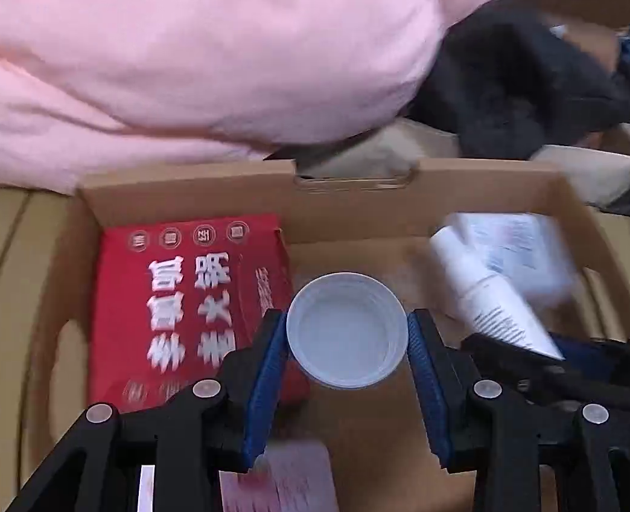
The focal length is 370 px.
Query: What distance separates pixel (536, 96) from the camera? Tell me briefly.
Result: Around 25.4 cm.
Query: how much deeper in the frame is pixel (207, 264) than pixel (381, 363)
Tell me briefly.
Result: About 7.5 cm.
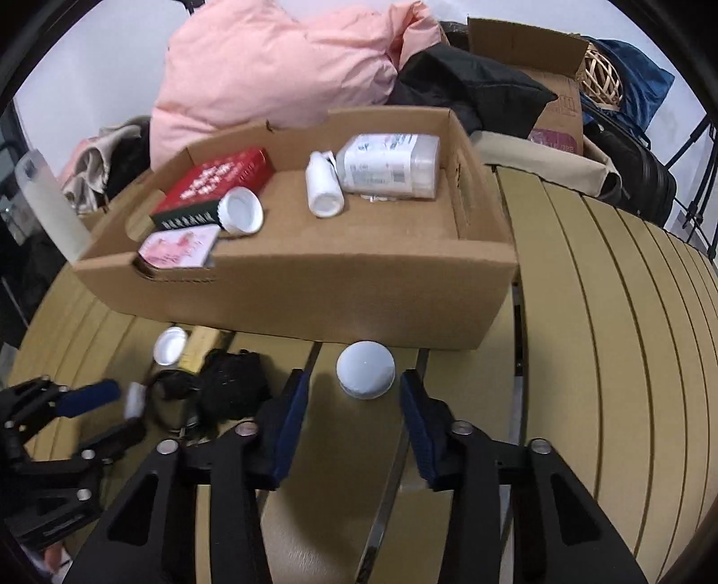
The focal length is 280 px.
Query: What distance separates pixel (328, 416) from the camera? Tell me briefly.
Result: Around 12.9 cm.
Query: how much deeper in the frame is pixel (282, 173) than pixel (385, 524)
Tell me briefly.
Result: About 18.4 cm.
